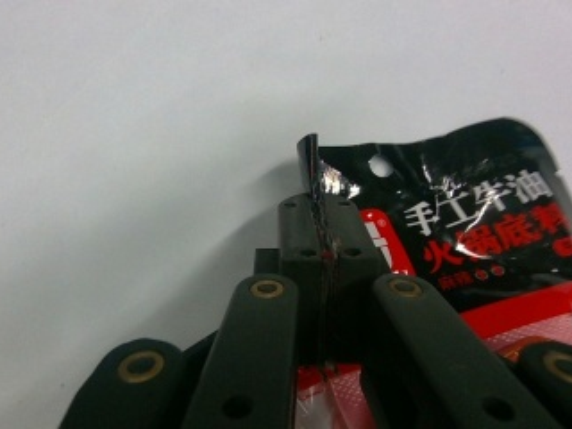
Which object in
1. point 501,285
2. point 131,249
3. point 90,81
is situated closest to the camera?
point 501,285

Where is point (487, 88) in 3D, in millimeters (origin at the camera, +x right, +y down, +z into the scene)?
(76, -48, 148)

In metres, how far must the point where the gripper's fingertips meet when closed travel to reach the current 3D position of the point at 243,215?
0.022

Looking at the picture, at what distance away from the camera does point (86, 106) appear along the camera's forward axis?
0.129 m

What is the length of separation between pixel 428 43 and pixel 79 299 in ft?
0.503

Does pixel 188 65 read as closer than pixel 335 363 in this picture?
No

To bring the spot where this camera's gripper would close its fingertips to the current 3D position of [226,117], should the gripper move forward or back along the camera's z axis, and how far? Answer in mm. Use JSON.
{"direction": "forward", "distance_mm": 19}

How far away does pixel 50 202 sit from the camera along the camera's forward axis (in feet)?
0.376

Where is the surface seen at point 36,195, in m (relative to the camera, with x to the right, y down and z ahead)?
(-0.076, -0.006, 0.115)

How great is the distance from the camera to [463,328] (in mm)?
61

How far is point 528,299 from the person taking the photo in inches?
3.38

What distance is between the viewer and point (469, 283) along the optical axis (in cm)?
8.8

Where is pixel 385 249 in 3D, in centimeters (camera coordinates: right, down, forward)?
(2.3, 0.8, 9.2)

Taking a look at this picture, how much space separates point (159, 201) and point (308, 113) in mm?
59

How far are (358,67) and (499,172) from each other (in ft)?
0.229

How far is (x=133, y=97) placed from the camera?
0.132 meters

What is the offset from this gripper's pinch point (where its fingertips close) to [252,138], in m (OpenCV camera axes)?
(-0.018, -0.033, 0.016)

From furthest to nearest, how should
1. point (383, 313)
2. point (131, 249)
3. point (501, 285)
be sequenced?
point (131, 249), point (501, 285), point (383, 313)

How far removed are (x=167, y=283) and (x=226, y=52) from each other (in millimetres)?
88

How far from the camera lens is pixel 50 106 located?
0.419 ft

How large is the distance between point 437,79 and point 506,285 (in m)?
0.090

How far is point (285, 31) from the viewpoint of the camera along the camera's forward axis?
5.92 inches

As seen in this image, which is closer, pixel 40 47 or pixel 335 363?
pixel 335 363

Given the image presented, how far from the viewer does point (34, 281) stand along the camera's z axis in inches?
4.15

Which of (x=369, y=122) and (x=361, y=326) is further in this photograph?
(x=369, y=122)

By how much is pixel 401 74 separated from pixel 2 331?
152mm

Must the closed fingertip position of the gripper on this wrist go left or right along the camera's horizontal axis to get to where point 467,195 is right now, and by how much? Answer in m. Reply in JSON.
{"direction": "right", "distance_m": 0.038}
